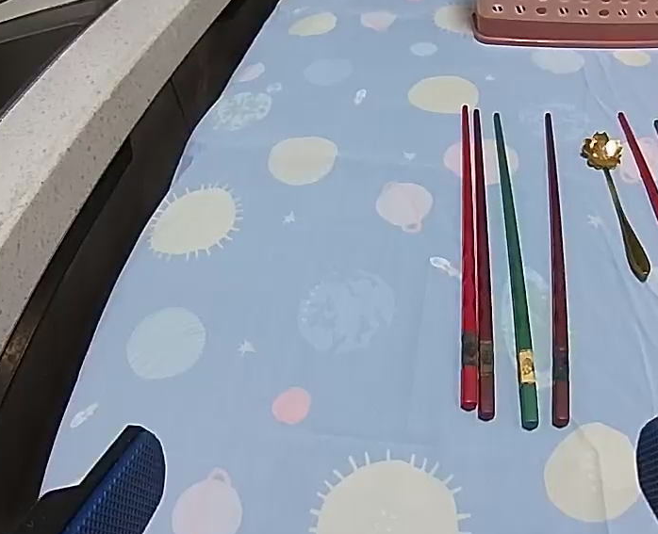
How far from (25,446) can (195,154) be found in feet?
0.799

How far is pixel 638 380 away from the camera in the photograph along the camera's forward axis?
24.6cm

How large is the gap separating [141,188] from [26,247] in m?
0.139

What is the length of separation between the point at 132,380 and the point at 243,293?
8.1cm

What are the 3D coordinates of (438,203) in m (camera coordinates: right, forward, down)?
(0.066, 0.346, -0.038)

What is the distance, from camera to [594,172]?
0.342 metres

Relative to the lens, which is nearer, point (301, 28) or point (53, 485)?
point (53, 485)

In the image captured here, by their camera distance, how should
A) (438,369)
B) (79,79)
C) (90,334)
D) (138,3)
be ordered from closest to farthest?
(438,369), (90,334), (79,79), (138,3)

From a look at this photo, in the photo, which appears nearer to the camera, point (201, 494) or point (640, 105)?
point (201, 494)

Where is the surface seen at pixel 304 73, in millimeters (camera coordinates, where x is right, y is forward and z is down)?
(-23, 473, -163)

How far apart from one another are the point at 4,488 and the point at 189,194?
0.761 feet

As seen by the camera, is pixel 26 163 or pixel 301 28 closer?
pixel 26 163

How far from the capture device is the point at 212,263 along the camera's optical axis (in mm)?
350

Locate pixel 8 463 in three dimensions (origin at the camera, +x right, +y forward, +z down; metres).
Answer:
(-0.190, 0.289, 0.114)

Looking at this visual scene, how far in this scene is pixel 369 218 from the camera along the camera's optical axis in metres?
0.349

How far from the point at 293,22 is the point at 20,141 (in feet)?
0.959

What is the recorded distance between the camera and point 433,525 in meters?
0.223

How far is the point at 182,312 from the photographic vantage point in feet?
1.078

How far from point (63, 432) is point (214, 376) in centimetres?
9.5

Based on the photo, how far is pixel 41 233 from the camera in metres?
0.336

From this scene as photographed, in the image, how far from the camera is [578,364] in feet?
0.851

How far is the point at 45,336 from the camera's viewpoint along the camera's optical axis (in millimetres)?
334

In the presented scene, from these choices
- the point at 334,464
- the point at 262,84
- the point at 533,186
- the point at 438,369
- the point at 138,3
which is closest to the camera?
the point at 334,464
